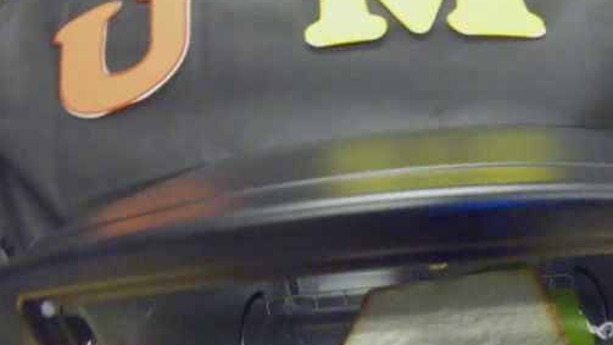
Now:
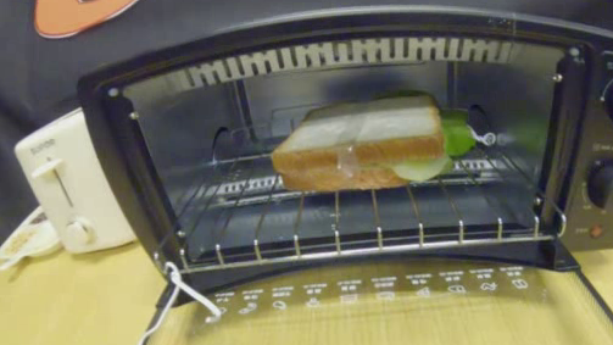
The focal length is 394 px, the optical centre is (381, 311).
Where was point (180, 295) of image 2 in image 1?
out of view
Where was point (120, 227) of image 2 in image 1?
out of view
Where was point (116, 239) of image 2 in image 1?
out of view
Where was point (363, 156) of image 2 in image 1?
out of view
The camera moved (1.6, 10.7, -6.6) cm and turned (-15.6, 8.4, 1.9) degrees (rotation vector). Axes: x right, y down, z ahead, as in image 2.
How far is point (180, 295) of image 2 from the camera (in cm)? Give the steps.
Same point in image 1: out of view, so can't triangulate
Depth by eye ≈ 23.8 cm
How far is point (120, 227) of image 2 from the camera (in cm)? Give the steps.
Same point in image 1: out of view, so can't triangulate
Depth by eye ≈ 28.7 cm
